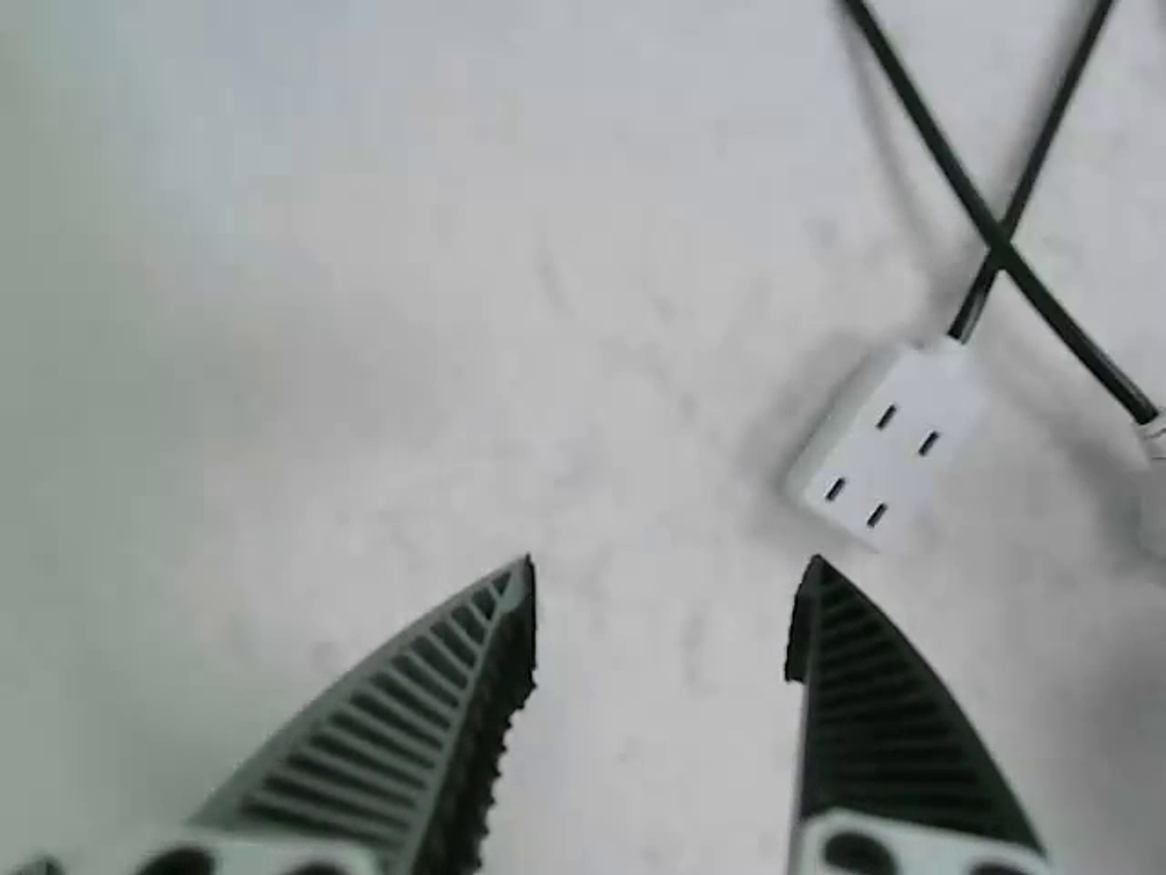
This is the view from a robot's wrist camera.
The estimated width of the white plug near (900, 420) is 31 mm.
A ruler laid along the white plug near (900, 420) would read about 52 mm.
